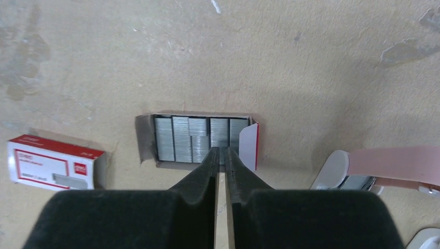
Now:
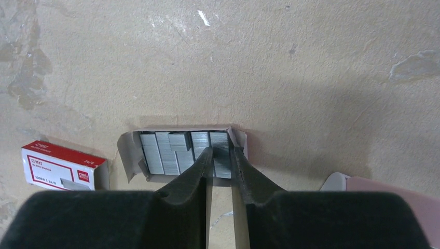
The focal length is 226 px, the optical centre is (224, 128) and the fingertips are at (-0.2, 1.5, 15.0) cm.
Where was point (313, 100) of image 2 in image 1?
[315, 84]
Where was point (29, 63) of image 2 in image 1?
[24, 49]
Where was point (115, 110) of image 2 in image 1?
[119, 98]
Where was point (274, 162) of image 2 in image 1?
[279, 144]
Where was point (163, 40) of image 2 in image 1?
[174, 26]
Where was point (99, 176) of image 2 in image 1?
[96, 170]
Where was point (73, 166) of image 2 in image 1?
[69, 158]
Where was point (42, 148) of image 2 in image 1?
[32, 141]
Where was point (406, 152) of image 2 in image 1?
[395, 129]
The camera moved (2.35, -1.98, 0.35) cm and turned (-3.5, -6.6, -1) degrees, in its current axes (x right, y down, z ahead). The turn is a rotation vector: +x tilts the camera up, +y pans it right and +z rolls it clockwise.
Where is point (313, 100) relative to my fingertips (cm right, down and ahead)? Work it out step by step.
Same point in image 1: (315, 84)
Lens distortion: small
Without the rotation = (315, 84) rotated by (3.5, 6.6, 1) degrees = (349, 68)
Parallax in x = 349 - 313 = 36 px
Pixels from centre = 349 - 224 = 125 px
Depth = (focal length * move right - pixels from centre * move ahead) / parallax = (226 * 2.35 - 125 * 0.35) / 36 = (531.1 - 43.75) / 36 = 487.35 / 36 = 13.5 cm
Right of the camera = (x - centre x) * depth / focal length = (313 - 224) * 13.5 / 226 = 5.3 cm
Down from the camera = (y - centre y) * depth / focal length = (100 - 128) * 13.5 / 226 = -1.7 cm
Offset = (right, down, depth) - fingertips = (5.3, -1.7, 13.5) - (-0.2, 1.5, 15.0) = (5.5, -3.2, -1.5) cm
If I closed now, would that point be between the fingertips? no
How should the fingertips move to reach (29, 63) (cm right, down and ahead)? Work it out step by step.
Same point in image 1: (24, 49)
Lens distortion: small
Without the rotation = (24, 49) rotated by (3.5, 6.6, 1) degrees = (64, 38)
Parallax in x = 64 - 29 = 35 px
Pixels from centre = 64 - 224 = -160 px
Depth = (focal length * move right - pixels from centre * move ahead) / parallax = (226 * 2.35 - (-160) * 0.35) / 35 = (531.1 - (-56)) / 35 = 587.1 / 35 = 16.8 cm
Right of the camera ~ -14.7 cm
Down from the camera ~ -4.9 cm
Offset = (right, down, depth) - fingertips = (-14.7, -4.9, 16.8) - (-0.2, 1.5, 15.0) = (-14.5, -6.4, 1.8) cm
If I closed now, would that point be between the fingertips? no
